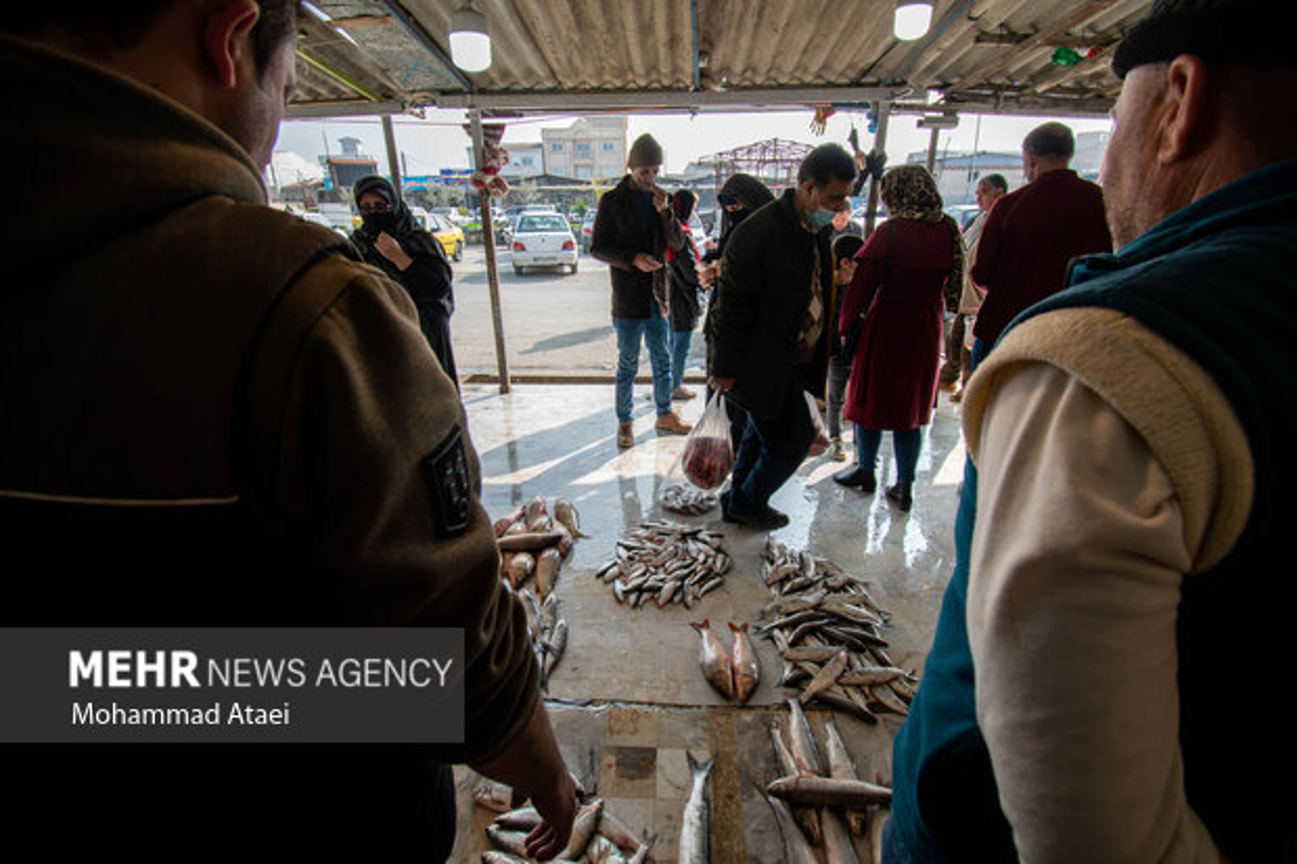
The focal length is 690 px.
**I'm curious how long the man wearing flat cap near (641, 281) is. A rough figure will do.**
approximately 6 feet

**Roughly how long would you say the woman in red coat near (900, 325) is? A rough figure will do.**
approximately 5 feet

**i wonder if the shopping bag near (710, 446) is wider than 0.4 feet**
yes

